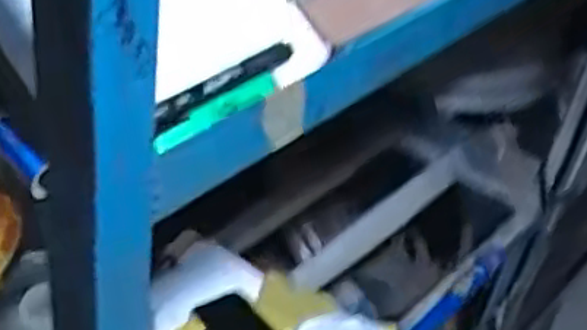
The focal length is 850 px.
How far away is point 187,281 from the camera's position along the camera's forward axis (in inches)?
44.22

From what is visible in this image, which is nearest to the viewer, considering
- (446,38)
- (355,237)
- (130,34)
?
(130,34)

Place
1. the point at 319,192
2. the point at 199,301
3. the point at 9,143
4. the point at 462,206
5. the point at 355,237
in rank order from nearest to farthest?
the point at 9,143, the point at 199,301, the point at 355,237, the point at 319,192, the point at 462,206

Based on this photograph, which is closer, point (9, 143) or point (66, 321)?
point (9, 143)

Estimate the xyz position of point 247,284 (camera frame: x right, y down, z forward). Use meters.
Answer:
(-0.064, 0.164, 1.167)

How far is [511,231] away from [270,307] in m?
0.48

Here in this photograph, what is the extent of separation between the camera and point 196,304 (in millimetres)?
1136

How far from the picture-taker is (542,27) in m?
1.77

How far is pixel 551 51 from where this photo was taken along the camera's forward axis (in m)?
1.83

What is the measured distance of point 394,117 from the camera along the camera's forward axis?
5.066 feet

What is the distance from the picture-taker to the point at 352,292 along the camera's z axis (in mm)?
1808

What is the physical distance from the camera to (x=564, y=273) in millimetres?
2277

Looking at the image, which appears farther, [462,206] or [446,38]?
[462,206]

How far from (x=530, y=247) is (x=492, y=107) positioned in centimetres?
32.5

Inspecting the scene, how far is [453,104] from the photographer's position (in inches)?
67.14

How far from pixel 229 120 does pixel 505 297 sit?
4.198 ft

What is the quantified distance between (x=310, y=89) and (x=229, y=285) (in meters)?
0.60

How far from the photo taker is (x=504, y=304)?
170.9 centimetres

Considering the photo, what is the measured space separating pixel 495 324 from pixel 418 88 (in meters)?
0.55

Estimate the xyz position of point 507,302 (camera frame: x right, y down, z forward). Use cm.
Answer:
(42.0, 27.4, 171.8)

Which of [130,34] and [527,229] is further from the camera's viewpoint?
[527,229]

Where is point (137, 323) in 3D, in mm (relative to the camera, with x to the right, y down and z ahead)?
(-99, 101, 533)
